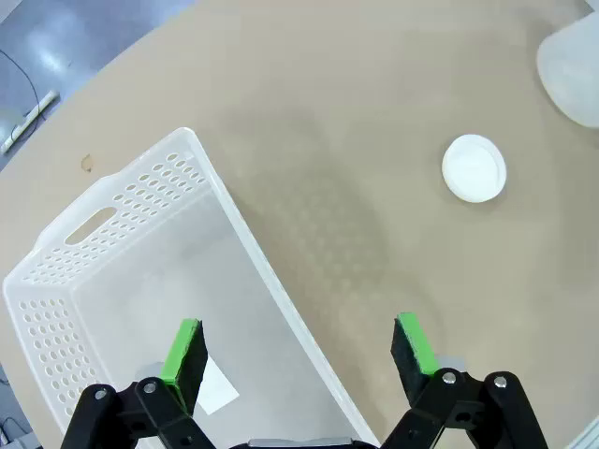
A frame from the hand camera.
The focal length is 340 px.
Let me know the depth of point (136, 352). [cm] Around 25.6 cm.
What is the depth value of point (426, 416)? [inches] Around 2.9 in.
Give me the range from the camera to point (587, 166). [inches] Around 9.2 in.
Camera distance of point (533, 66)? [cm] Around 25.1 cm.
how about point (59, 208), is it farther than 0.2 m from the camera Yes.
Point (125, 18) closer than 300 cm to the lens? Yes.
